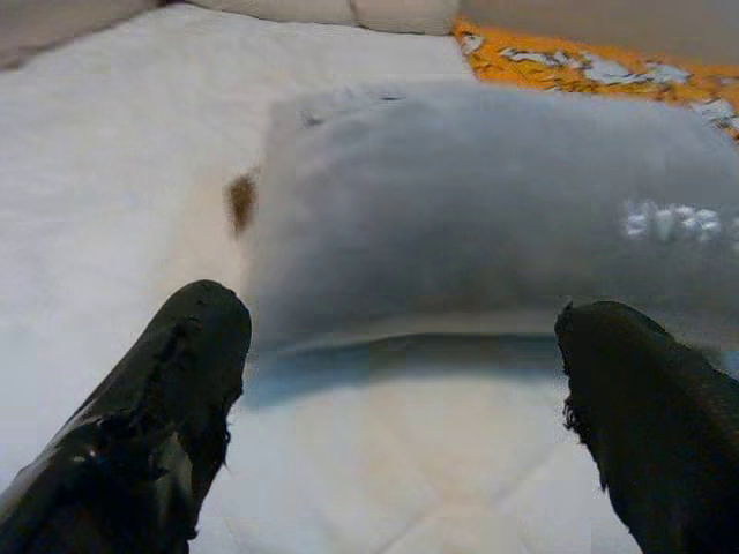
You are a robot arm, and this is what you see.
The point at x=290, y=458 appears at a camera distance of two hundred sixty-six millimetres.
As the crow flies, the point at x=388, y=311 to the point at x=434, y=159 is eighty-five millimetres.
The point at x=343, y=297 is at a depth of two hundred forty-two millimetres.
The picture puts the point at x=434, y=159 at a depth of two hundred fifty-three millimetres.
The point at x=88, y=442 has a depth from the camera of fifty-six millimetres.
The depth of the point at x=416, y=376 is three hundred fourteen millimetres.
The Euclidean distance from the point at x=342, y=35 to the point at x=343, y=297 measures eight hundred ninety-eight millimetres.
